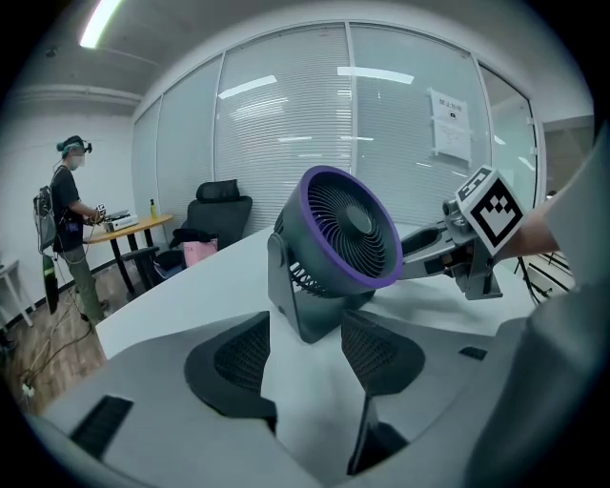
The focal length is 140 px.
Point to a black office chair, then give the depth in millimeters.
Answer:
(218,202), 958 millimeters

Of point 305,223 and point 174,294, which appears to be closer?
point 305,223

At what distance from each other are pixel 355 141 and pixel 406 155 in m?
0.34

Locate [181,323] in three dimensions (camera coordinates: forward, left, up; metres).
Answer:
(0.153, 0.178, -0.114)

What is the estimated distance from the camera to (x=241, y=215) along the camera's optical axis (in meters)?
0.94

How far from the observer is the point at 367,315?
0.08 m

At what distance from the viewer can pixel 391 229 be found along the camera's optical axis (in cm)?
18.0

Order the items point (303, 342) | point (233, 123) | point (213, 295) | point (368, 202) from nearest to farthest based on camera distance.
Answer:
point (303, 342)
point (368, 202)
point (213, 295)
point (233, 123)

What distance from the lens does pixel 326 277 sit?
4.54 inches

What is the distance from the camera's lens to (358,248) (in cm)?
14.9

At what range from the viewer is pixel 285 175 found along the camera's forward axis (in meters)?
0.92

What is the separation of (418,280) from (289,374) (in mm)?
307

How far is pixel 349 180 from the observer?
17.8 centimetres

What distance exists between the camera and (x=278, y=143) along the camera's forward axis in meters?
0.86

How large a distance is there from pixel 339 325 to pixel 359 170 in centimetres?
91.0

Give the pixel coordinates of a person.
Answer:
(71, 220)

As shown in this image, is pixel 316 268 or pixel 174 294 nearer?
pixel 316 268

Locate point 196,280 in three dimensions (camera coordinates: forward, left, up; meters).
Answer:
(0.254, 0.226, -0.076)

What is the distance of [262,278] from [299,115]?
1.04 meters
